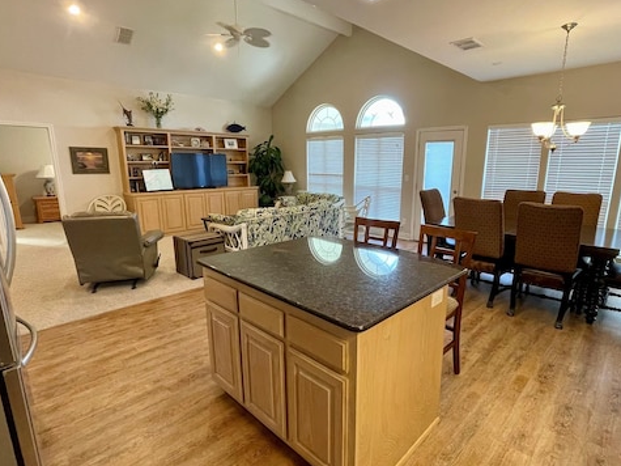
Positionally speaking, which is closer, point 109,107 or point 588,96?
point 588,96

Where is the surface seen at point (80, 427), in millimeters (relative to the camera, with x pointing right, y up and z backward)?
(-1303, -1111, -2061)

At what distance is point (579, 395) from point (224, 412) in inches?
89.2

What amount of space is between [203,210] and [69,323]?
4.44m

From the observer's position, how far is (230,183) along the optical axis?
851 cm

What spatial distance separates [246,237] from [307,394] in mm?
2864

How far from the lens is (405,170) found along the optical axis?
6316 mm

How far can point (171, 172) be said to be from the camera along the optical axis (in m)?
7.23

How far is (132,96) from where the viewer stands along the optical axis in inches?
274

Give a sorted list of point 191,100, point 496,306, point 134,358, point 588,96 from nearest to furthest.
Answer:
1. point 134,358
2. point 496,306
3. point 588,96
4. point 191,100

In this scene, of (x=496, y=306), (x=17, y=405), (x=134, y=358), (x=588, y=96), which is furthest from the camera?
(x=588, y=96)

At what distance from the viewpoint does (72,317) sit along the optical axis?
3.44 meters

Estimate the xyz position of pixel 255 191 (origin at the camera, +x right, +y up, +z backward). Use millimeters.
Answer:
(-1286, 994, -8441)

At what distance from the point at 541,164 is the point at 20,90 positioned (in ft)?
27.0

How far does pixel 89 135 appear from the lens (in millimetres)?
6628

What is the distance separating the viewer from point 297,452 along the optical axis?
1.69 meters

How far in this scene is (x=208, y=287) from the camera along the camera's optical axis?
6.73 ft

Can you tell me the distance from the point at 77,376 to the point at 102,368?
0.15m

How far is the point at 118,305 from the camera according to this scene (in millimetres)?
3685

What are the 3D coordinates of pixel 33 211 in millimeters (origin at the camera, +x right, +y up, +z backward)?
(-6577, 511, -8761)

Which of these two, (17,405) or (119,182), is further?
(119,182)

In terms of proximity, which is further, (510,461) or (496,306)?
(496,306)

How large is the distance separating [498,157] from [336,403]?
5070 millimetres
